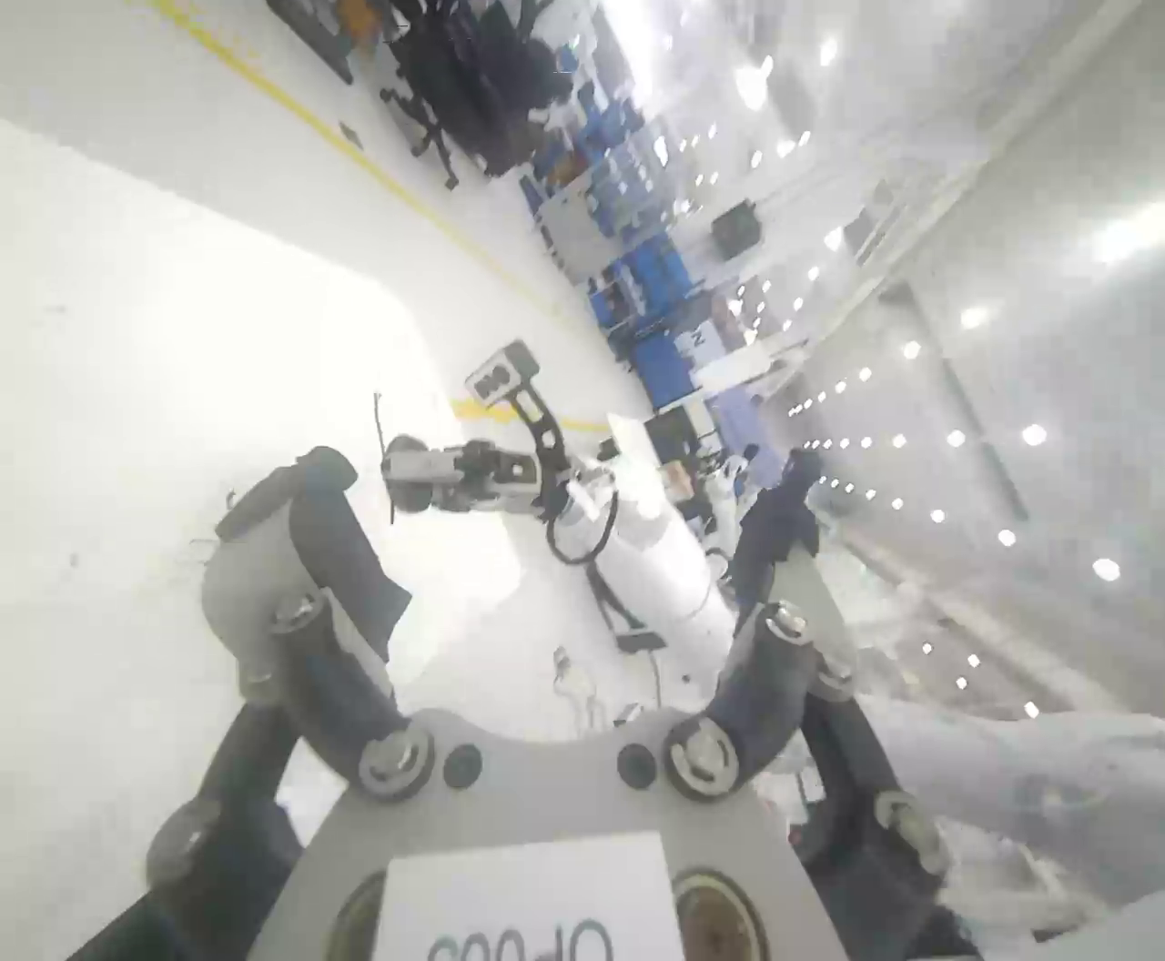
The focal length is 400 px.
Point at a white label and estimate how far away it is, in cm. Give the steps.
Position in the image: (592, 899)
Edges: (384, 896), (672, 896)
Span in the image = 672 - 384 = 288 px
Physical span ≈ 3.2 cm
Distance = focal length × physical span / span in the image = 400 × 3.2 / 288 = 4.4 cm
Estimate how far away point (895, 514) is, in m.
6.404
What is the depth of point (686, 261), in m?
5.787
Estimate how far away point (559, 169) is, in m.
5.395
